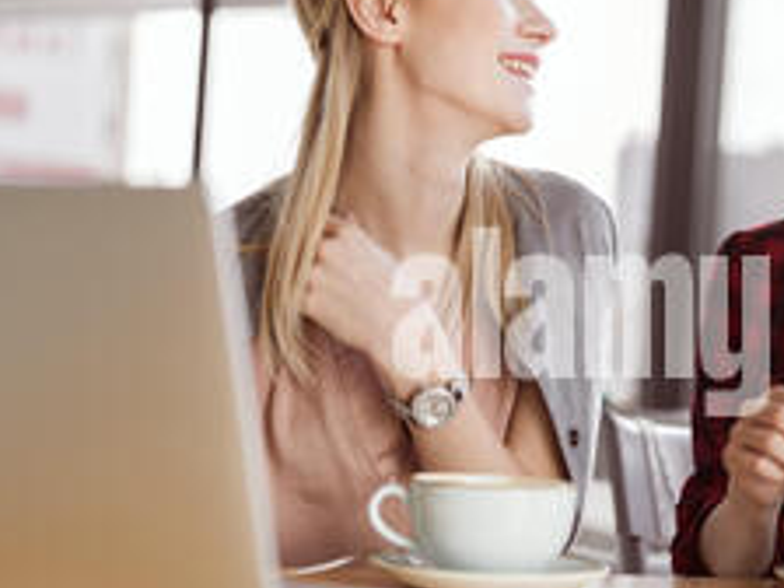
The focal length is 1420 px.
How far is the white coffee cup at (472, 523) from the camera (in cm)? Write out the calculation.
Edge pixels: (368, 523), (576, 523)
Physical size ≈ 14.4 cm
Size in pixels = 576 - 368 = 208 px
Depth = focal length · physical size / size in pixels = 1420 · 14.4 / 208 = 98.3 cm
